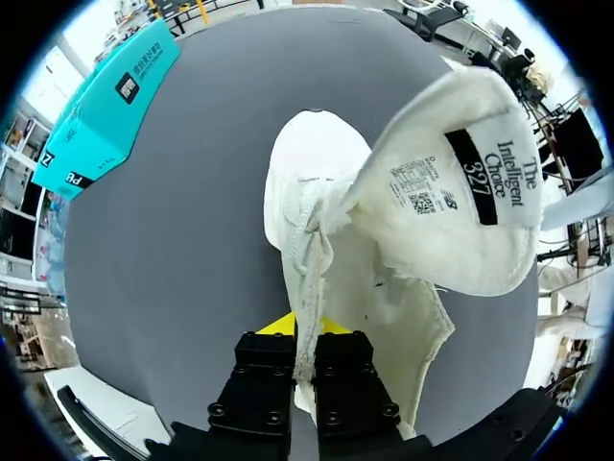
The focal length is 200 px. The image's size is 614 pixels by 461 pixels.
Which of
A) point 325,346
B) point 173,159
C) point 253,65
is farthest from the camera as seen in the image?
point 253,65

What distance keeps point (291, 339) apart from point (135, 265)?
0.244 meters

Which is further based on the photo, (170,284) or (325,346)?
(170,284)

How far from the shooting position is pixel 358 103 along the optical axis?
0.733 feet

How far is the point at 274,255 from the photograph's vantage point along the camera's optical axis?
0.628ft

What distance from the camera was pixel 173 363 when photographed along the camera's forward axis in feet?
0.561

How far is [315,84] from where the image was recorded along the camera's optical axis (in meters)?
0.233

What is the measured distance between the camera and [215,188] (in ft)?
0.681

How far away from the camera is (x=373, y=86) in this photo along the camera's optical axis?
9.08 inches

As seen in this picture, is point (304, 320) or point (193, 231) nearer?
point (304, 320)

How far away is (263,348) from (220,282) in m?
0.134

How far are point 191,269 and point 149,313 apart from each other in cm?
9.4

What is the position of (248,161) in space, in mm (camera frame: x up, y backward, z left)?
(83, -211, 63)

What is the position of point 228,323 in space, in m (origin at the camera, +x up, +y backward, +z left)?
(-0.088, -0.181, 0.077)

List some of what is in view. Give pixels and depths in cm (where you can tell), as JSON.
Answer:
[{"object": "dark desk", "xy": [173, 249], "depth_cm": 19.7}, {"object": "tongue", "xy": [451, 201]}]

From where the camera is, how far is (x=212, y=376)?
0.169 m

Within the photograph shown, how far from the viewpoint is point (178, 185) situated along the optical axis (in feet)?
0.693

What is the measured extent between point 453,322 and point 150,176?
43.3cm
